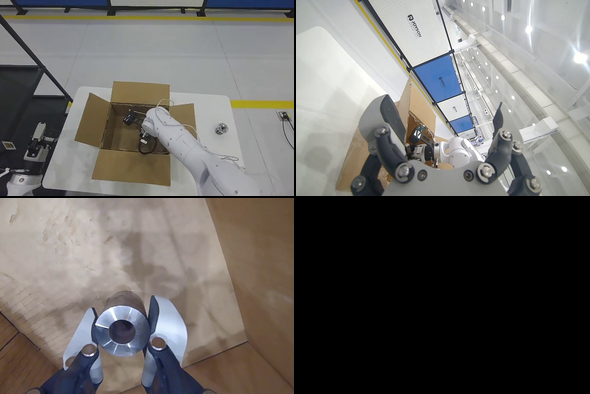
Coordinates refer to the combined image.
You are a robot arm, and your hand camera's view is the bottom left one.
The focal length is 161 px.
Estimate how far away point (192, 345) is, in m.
0.189
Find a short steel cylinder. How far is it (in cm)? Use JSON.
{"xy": [123, 332], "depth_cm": 11.4}
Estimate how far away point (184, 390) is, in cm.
6.7
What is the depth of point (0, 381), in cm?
13.4
